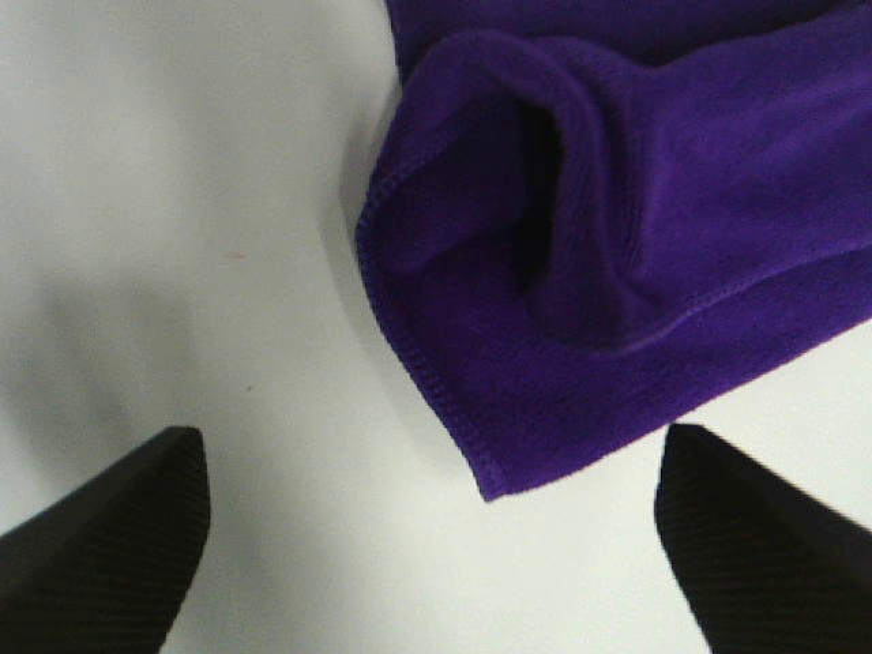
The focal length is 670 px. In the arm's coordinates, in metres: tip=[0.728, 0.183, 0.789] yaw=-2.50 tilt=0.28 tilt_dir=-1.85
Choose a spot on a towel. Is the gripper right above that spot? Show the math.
Towel: at (616, 221)
Where the gripper would land: (380, 375)
Gap right in the image ≈ 0.055 m
Gap up in the image ≈ 0.042 m
Image right, in the arm's axes = (cos(yaw), sin(yaw)) = (cos(-2.50), sin(-2.50)) = (-0.801, -0.598)
Image up, in the arm's axes = (-sin(yaw), cos(yaw)) = (0.598, -0.801)
Move = gap right * image right + gap up * image up = 0.055 * (-0.801, -0.598) + 0.042 * (0.598, -0.801) = (-0.019, -0.067) m
New position = tip + move = (0.728, 0.183) + (-0.019, -0.067) = (0.709, 0.116) m
Distance to move = sqrt((-0.019)^2 + (-0.067)^2) = 0.070 m
Lined up (within 0.02 m)? 0.070 >= 0.02, so no
